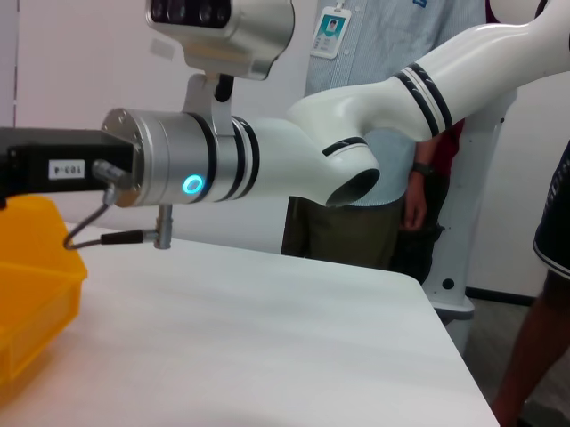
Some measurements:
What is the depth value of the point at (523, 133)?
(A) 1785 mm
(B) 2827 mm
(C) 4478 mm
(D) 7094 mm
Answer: B
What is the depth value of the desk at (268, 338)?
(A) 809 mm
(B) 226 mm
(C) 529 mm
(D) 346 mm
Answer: C
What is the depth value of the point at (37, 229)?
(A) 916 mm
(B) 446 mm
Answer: B
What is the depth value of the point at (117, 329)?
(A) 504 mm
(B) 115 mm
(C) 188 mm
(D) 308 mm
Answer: A
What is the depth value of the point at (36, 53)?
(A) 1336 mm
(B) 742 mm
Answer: B
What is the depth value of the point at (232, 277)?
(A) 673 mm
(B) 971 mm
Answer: A
